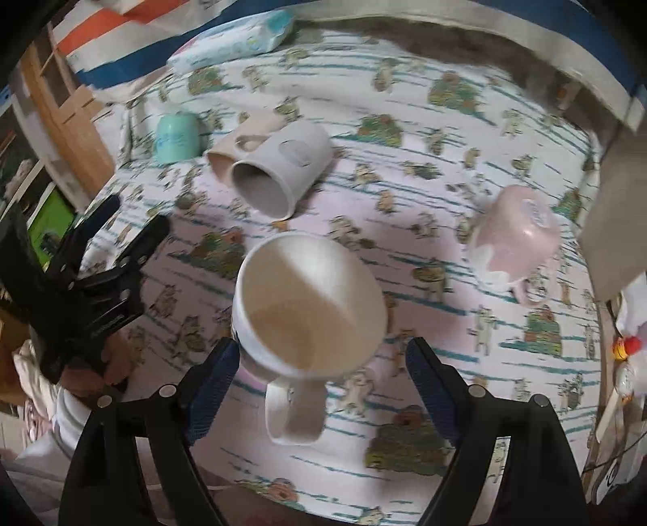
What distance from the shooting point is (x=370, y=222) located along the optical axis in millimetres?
276

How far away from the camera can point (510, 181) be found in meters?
0.31

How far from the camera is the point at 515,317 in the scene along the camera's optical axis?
0.21m

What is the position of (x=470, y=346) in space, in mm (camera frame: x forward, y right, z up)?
(201, 140, -71)

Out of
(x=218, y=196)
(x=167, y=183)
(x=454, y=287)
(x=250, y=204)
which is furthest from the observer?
(x=167, y=183)

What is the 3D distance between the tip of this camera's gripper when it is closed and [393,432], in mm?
122

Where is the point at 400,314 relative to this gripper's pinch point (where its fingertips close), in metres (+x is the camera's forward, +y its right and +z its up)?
(0.092, 0.070, -0.002)

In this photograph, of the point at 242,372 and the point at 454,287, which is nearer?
the point at 242,372

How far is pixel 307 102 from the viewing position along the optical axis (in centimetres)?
32.0

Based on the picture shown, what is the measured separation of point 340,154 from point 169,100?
1.166 ft

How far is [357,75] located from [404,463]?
44.6 cm

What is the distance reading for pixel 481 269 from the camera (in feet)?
0.74

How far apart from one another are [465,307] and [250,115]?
434mm

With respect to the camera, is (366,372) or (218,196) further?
(218,196)

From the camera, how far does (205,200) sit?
1.018 feet

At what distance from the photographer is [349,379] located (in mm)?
197

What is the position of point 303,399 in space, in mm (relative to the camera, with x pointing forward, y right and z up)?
(105, -9, -59)

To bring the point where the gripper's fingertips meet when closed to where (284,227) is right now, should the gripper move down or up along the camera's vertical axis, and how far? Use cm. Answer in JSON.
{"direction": "up", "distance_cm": 8.9}

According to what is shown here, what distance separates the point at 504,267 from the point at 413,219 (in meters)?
0.12

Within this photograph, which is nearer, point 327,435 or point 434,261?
point 327,435

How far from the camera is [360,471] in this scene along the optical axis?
0.16m

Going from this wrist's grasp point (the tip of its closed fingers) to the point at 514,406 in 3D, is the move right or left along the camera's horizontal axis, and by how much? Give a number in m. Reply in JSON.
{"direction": "right", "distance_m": 0.061}

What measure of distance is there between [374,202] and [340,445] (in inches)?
10.38

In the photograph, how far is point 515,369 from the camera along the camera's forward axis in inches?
7.32

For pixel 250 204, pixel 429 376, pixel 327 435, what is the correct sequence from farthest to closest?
pixel 250 204 > pixel 327 435 > pixel 429 376

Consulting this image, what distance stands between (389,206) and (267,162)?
152 millimetres

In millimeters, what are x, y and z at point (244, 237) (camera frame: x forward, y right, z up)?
(274, -92, 40)
